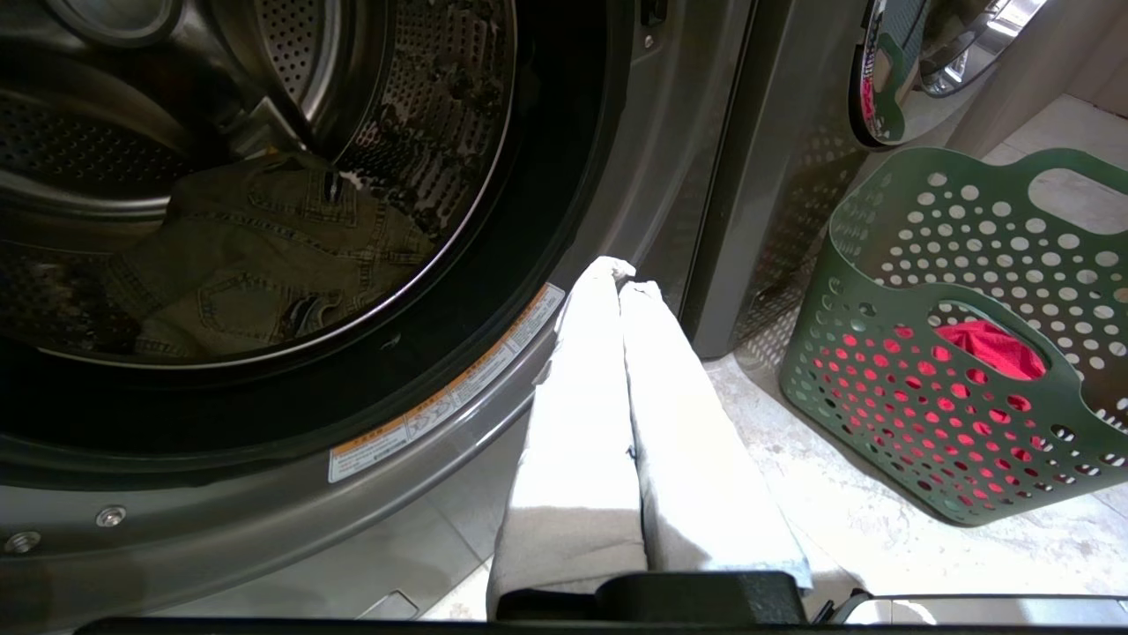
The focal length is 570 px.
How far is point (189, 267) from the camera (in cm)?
51.5
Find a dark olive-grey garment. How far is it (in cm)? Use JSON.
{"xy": [276, 252], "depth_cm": 55.3}
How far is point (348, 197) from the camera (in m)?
0.596
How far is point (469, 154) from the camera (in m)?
0.629
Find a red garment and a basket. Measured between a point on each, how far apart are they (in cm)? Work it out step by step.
Red garment: pixel (976, 336), depth ~ 75.3 cm
Basket: pixel (946, 252), depth ~ 75.2 cm
Gap in the image plane ~ 12.0 cm
Depth gap = 75.3 - 75.2 = 0.1 cm
Distance = sqrt(gap in the image plane**2 + depth gap**2) = sqrt(12.0**2 + 0.1**2) = 12.0 cm
